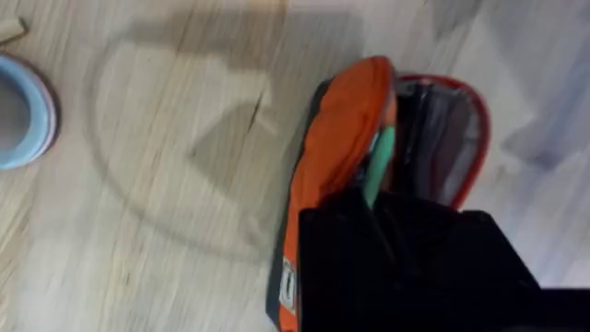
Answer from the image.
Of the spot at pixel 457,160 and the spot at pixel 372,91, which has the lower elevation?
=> The spot at pixel 457,160
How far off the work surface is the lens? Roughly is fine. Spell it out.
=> Ten inches
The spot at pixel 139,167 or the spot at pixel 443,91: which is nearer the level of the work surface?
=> The spot at pixel 139,167
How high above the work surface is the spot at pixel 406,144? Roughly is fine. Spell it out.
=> Two inches
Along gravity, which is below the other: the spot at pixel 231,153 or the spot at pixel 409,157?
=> The spot at pixel 231,153
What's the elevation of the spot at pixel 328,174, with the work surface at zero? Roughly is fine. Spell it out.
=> Four inches
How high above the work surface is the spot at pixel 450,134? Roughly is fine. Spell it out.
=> Three inches
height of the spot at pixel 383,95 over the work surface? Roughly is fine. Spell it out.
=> Four inches
